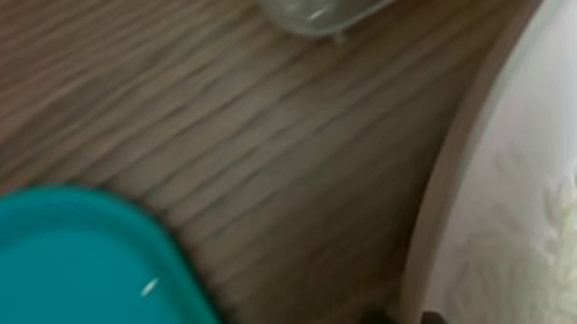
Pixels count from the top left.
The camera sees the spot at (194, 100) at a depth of 10.2 in.
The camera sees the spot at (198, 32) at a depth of 10.3 in.
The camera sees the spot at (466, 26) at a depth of 10.2 in.
